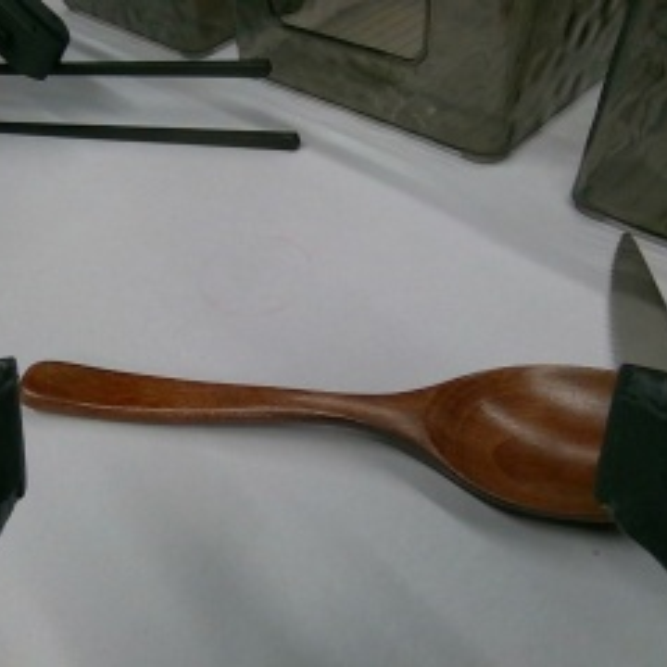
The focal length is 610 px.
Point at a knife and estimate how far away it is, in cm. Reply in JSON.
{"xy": [646, 340], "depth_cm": 16.6}
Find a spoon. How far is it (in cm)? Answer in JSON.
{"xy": [507, 423], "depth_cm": 14.2}
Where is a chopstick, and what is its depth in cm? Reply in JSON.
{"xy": [262, 140], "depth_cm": 25.9}
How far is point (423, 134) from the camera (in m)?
0.244
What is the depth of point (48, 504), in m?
0.162
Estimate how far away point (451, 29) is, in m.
0.208
